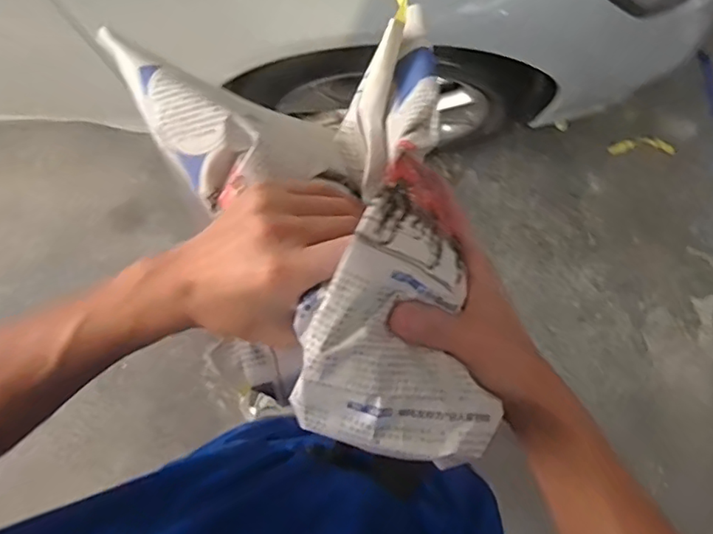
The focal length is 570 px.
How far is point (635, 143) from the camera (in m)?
1.583
